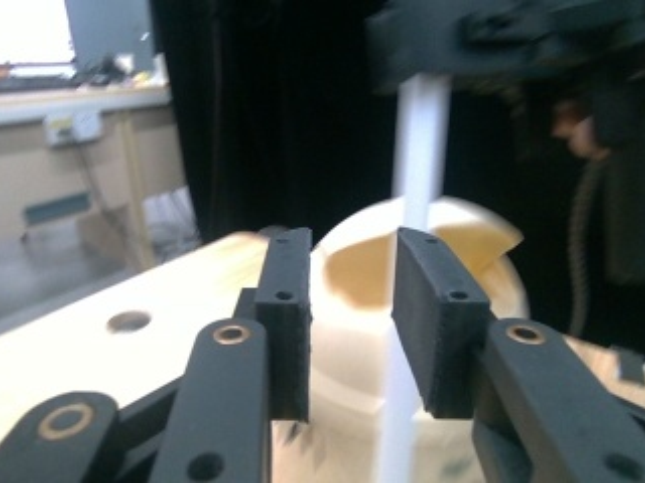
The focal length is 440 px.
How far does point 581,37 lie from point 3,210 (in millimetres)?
1551

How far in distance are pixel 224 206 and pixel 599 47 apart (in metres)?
1.392

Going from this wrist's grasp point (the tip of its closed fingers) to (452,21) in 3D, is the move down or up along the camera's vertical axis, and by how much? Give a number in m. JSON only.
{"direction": "up", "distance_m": 0.072}

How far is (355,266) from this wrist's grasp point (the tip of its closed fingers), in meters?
0.087

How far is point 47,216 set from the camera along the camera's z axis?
1378mm

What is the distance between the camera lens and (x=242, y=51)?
1.296 meters

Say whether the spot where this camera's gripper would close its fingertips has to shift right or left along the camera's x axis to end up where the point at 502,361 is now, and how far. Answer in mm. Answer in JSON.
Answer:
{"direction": "right", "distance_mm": 20}

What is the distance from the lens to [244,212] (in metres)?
1.496

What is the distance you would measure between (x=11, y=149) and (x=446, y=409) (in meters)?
1.534

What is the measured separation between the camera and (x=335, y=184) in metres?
1.269

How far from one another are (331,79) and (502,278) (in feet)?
3.438

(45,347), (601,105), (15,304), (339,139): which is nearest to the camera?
(601,105)

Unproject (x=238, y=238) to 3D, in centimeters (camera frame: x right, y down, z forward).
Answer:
(-13.1, -0.5, 67.9)

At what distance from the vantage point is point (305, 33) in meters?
1.163

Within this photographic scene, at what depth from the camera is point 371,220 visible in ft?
0.647

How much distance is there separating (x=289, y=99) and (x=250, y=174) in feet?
1.055

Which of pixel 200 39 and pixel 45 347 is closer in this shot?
pixel 45 347

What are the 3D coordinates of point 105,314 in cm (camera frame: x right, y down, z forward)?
(-24.6, 8.3, 48.4)

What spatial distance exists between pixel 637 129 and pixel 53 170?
5.056 feet

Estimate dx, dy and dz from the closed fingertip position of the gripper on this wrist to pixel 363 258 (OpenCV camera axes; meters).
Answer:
(0.012, 0.001, 0.083)

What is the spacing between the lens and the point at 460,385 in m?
0.080

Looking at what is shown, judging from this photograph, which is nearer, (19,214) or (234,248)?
(234,248)

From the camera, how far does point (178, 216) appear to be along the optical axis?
2135 mm

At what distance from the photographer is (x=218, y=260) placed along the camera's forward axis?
60.7 cm

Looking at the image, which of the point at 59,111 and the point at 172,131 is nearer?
the point at 59,111

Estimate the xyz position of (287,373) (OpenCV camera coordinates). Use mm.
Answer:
(-6, 23, 77)

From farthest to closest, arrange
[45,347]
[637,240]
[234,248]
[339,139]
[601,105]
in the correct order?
[339,139] → [234,248] → [45,347] → [637,240] → [601,105]
